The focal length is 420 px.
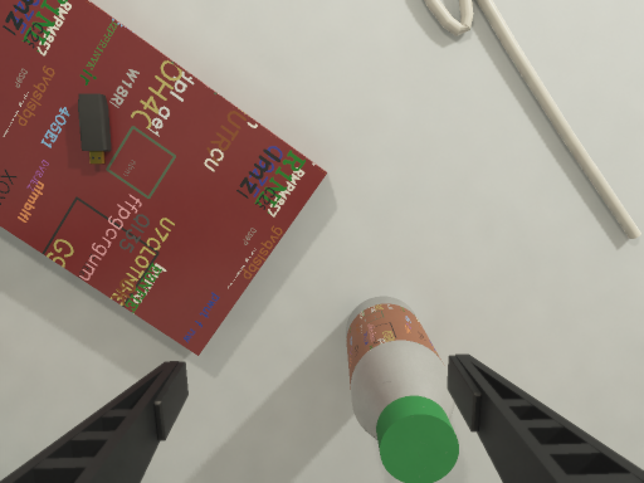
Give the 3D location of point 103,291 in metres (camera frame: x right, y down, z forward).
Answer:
(-0.128, 0.029, 0.250)

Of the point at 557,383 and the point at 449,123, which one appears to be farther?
the point at 557,383

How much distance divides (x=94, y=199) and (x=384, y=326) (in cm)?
17.6

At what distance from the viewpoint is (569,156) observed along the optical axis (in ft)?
0.833

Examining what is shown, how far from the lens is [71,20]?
22.4 cm

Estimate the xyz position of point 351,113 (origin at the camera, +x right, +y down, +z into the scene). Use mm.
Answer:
(18, -76, 252)

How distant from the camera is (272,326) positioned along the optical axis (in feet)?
0.908

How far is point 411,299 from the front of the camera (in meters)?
0.272

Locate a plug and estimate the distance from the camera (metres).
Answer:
(94, 126), 0.226 metres

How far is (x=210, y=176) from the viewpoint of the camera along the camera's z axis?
23.7 centimetres

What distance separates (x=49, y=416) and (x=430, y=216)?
0.951ft

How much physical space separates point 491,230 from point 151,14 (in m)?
0.239

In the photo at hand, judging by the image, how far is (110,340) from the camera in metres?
0.281

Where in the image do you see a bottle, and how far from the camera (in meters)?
[400,390], 0.176 meters

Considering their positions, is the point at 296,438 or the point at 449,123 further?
the point at 296,438

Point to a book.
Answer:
[159,177]

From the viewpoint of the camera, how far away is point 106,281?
24.9cm

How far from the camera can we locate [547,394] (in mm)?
281

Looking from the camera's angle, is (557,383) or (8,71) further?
(557,383)

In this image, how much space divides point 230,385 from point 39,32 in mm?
234
